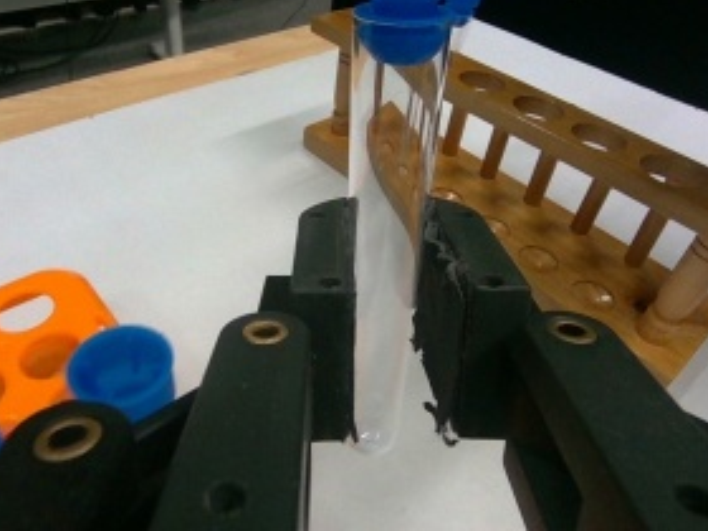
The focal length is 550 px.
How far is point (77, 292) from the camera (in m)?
0.188
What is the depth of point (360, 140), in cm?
7.5
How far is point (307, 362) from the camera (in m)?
0.067
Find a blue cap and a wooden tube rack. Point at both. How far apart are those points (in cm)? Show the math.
Blue cap: at (120, 372), depth ≈ 8.4 cm
Wooden tube rack: at (592, 271), depth ≈ 26.8 cm
Gap across the image ≈ 15.9 cm
Depth gap = 26.8 - 8.4 = 18.4 cm
Total distance = sqrt(gap across the image^2 + depth gap^2) = sqrt(15.9^2 + 18.4^2) = 24.3 cm
